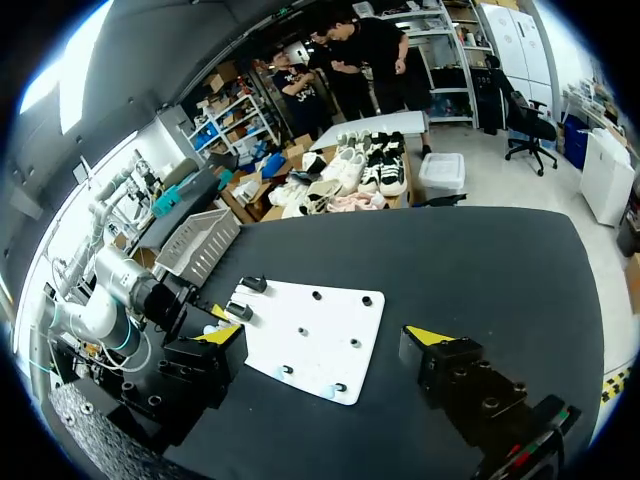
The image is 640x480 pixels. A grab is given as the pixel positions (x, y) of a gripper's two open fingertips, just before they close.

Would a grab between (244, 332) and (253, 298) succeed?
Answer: Yes

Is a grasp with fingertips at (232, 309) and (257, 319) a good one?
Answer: No

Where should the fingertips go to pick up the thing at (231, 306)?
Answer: [[241, 326], [249, 303]]

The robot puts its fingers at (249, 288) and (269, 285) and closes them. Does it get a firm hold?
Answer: No

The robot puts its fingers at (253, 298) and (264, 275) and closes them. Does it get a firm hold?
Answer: Yes

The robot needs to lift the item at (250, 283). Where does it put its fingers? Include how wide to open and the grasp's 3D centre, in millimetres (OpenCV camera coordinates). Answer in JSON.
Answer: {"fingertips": [[252, 302], [261, 273]], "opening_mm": 66, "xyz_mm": [-128, 68, 384]}

